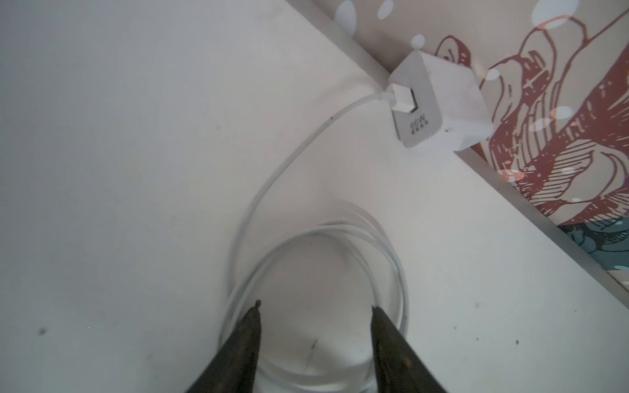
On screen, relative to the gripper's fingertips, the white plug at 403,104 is higher.
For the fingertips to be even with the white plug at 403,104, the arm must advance 0.07 meters.
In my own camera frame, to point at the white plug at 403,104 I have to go up.
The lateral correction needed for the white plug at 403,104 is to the right.
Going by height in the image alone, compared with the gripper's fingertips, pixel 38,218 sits higher.
